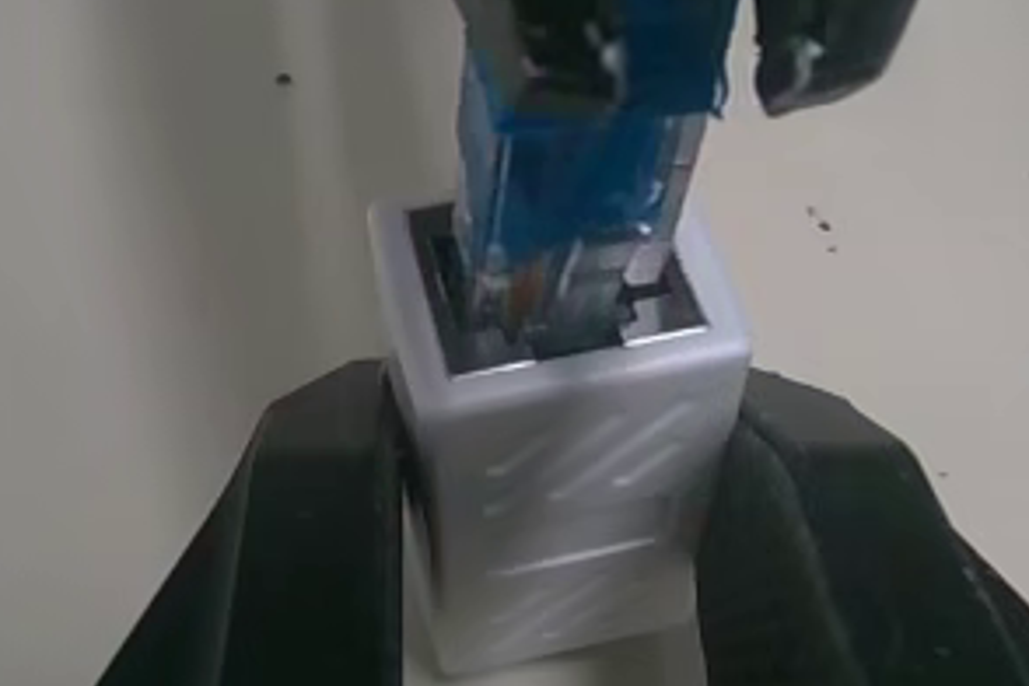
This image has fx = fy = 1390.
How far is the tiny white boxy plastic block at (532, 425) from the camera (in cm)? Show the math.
Real span ≈ 2.0 cm
Edges: (414, 440), (740, 399)
Span in the image = √((740 − 414)² + (440 − 399)²) = 329 px
Depth = focal length × real span ÷ span in the image = 1390 × 2.0 ÷ 329 = 8.4 cm
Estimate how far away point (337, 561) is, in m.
0.072
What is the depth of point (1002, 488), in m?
0.110
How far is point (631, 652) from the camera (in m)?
0.102
